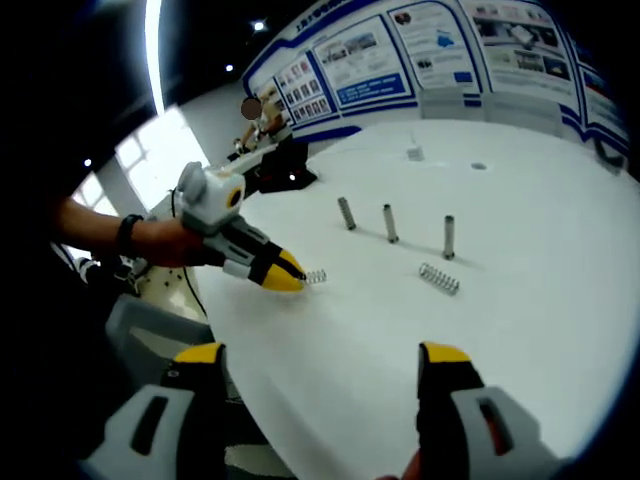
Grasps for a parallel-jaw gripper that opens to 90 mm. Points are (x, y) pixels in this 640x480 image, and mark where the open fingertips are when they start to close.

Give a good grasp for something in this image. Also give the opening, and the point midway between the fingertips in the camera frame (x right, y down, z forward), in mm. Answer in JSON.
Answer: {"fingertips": [[331, 219], [363, 210]], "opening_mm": 56, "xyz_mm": [38, -53, 335]}

